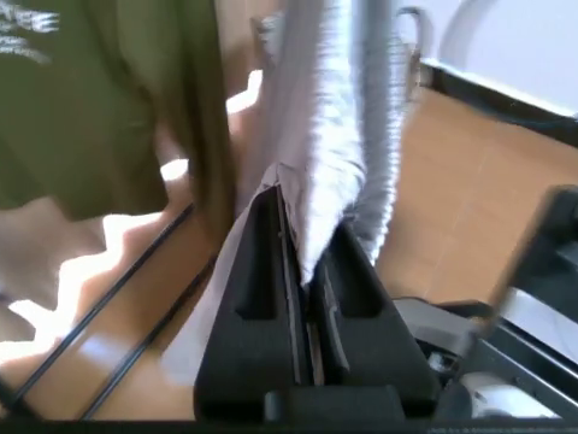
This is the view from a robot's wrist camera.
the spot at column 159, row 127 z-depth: 53.3 centimetres
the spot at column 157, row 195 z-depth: 66.0 centimetres
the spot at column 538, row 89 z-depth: 127.6 centimetres
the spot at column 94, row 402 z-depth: 85.8 centimetres
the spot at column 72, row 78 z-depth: 41.9 centimetres
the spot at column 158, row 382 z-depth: 89.5 centimetres
